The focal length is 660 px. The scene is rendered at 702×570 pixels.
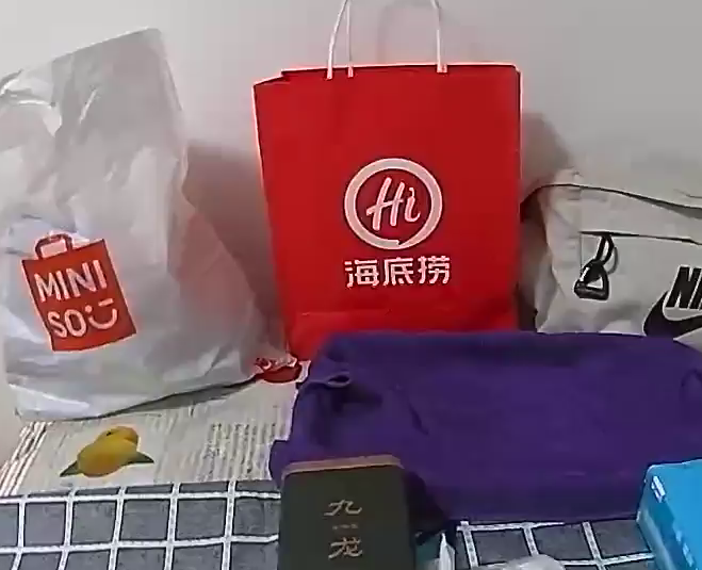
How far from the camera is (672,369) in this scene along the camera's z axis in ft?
1.754

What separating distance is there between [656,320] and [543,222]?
0.147 metres

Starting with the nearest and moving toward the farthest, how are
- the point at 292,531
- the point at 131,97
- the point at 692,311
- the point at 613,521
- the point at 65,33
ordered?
the point at 292,531, the point at 613,521, the point at 131,97, the point at 692,311, the point at 65,33

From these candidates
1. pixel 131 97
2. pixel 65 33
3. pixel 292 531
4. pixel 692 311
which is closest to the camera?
pixel 292 531

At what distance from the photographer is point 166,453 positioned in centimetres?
52.7

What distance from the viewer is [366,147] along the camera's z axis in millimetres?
560

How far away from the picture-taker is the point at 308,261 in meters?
0.608

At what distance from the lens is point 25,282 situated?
0.515m

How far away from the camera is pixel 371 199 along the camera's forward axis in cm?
57.8

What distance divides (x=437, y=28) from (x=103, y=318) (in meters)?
0.429

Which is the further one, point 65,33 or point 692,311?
point 65,33

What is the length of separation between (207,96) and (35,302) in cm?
28.1

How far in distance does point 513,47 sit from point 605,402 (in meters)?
0.385

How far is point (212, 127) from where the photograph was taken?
685mm

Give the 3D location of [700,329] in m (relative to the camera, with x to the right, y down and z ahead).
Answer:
(0.341, 0.032, 0.580)

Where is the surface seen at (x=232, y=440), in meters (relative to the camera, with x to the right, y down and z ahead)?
(-0.102, 0.128, 0.539)

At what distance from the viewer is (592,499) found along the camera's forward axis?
40.5 cm

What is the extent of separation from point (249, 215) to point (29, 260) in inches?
10.84

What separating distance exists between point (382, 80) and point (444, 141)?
7.5 centimetres

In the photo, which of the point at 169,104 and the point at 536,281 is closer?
the point at 169,104

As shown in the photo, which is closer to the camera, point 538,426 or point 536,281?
point 538,426

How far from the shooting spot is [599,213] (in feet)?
1.948

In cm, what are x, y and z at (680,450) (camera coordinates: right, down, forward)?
(26.1, 12.4, 46.1)
